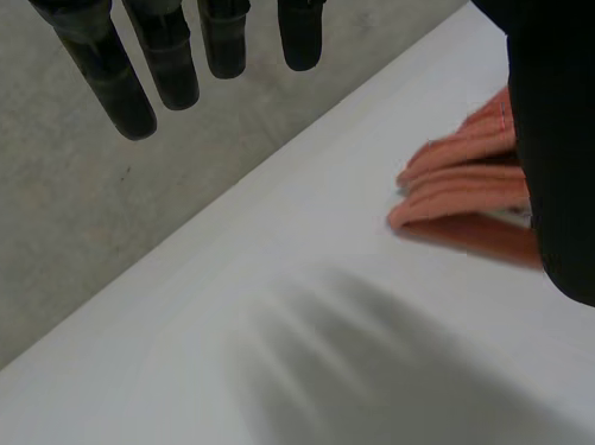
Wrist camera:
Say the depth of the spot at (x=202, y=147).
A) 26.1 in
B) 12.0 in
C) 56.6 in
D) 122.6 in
A

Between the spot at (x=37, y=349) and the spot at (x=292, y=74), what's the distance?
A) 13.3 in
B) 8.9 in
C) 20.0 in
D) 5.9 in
C

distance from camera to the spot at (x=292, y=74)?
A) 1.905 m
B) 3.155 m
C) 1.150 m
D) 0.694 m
D

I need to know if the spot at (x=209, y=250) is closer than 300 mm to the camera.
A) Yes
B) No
B

